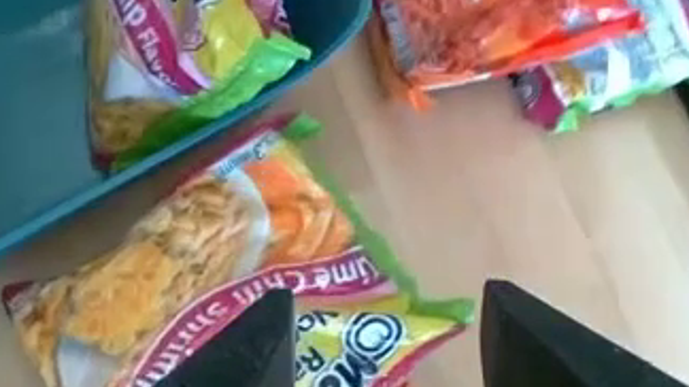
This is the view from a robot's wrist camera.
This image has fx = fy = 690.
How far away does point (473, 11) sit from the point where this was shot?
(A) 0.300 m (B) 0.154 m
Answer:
A
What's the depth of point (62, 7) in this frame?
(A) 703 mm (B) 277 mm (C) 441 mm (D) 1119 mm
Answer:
B
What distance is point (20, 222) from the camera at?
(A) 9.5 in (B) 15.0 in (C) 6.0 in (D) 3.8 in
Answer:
A
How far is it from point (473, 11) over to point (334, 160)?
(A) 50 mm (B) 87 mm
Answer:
B
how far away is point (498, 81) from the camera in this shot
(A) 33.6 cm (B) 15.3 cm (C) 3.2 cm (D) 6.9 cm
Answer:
A
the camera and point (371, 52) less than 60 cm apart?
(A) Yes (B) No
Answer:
A
